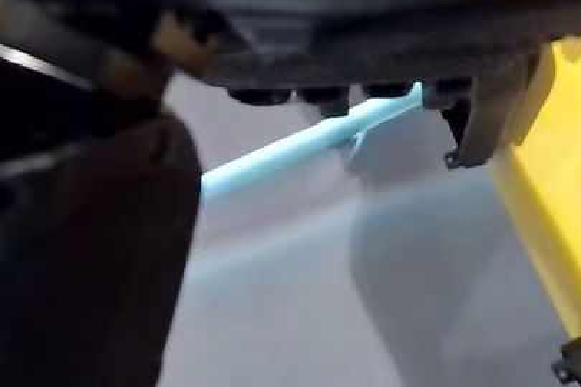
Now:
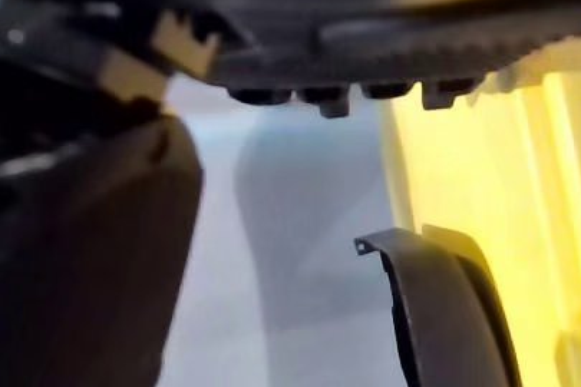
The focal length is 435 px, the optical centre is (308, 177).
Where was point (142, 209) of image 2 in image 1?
on the gripper
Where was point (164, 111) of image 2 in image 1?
on the gripper
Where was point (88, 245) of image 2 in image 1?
on the gripper
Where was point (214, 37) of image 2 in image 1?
on the gripper
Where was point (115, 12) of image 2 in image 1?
on the gripper
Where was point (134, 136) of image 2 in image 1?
on the gripper
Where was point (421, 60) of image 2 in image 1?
on the gripper
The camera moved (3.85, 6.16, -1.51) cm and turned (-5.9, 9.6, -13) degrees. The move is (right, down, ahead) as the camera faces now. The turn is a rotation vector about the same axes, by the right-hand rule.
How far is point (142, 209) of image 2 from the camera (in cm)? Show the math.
In image 1: it moves with the camera, so can't triangulate
Depth by eye ≈ 5.5 cm
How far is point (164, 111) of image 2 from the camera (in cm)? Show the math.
In image 1: it moves with the camera, so can't triangulate
Depth by eye ≈ 5.8 cm
